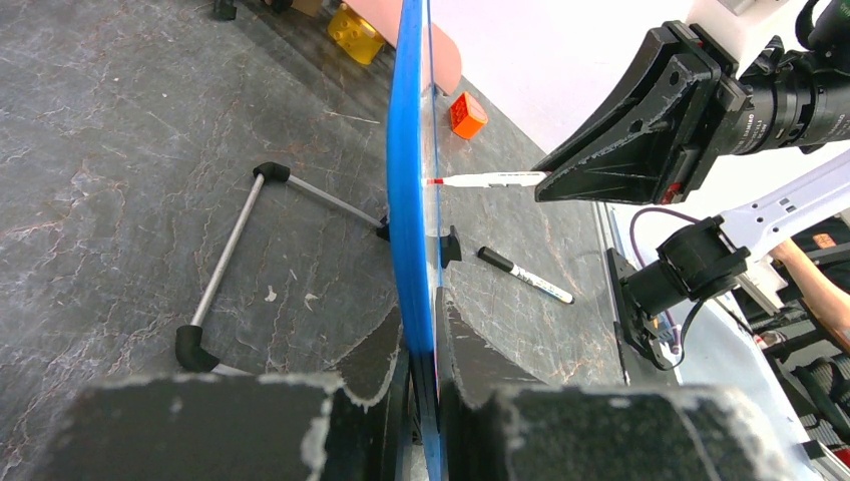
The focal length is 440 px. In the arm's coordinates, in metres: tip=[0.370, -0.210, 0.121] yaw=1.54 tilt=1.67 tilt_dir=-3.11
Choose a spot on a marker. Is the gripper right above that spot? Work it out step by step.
Marker: at (488, 255)
Going straight down, the gripper lands at: (294, 416)
Offset right in the image ≈ 0.152 m
Offset up in the image ≈ 0.200 m
Image right, in the arm's axes = (cos(yaw), sin(yaw)) = (cos(1.54), sin(1.54)) = (0.031, 1.000)
Image up, in the arm's axes = (-sin(yaw), cos(yaw)) = (-1.000, 0.031)
Move = offset right × image right + offset up × image up = 0.152 × (0.031, 1.000) + 0.200 × (-1.000, 0.031) = (-0.195, 0.158) m
Target = tip + move = (0.370, -0.210) + (-0.195, 0.158) = (0.175, -0.052) m
Distance to move = √((-0.195)² + 0.158²) = 0.251 m
Lined up (within 0.02 m)? 0.251 ≥ 0.02, so no
